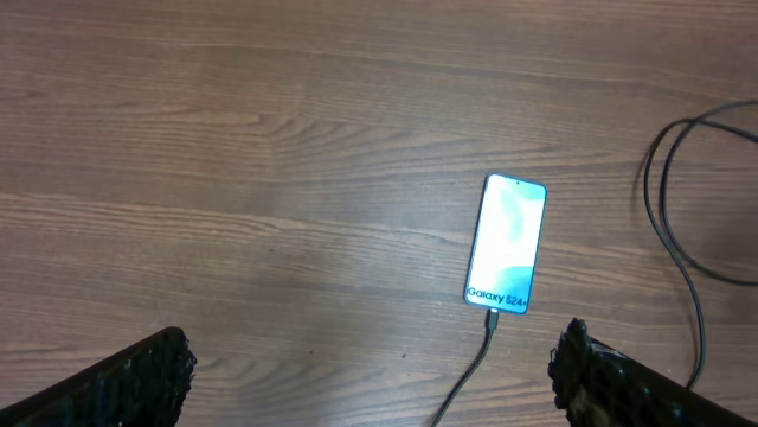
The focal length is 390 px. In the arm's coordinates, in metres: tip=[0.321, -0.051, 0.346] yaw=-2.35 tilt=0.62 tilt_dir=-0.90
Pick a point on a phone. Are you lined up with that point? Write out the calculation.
Phone: at (512, 211)
Spot straight below the gripper: (351, 292)
Error right in the image: about 0.189 m
Error up in the image: about 0.095 m
Image right, in the arm's axes = (cos(yaw), sin(yaw)) = (cos(-2.35), sin(-2.35)) = (-0.703, -0.711)
Image up, in the arm's axes = (-sin(yaw), cos(yaw)) = (0.711, -0.703)
Move = error right * image right + error up * image up = 0.189 * (-0.703, -0.711) + 0.095 * (0.711, -0.703) = (-0.065, -0.201) m
New position = tip + move = (0.321, -0.051) + (-0.065, -0.201) = (0.256, -0.252) m
Distance to move = sqrt((-0.065)^2 + (-0.201)^2) = 0.211 m
Lined up (within 0.02 m)? 0.211 >= 0.02, so no
